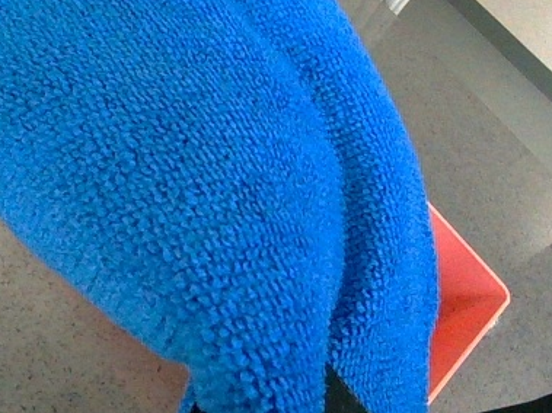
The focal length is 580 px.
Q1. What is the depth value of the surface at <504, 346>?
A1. 66.3 cm

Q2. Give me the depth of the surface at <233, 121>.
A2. 10.3 cm

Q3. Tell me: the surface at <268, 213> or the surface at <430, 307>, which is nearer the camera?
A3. the surface at <268, 213>

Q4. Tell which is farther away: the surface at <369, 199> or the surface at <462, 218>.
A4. the surface at <462, 218>

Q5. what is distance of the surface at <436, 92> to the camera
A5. 101.1 cm

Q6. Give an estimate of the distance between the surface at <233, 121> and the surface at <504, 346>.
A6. 64.0 cm

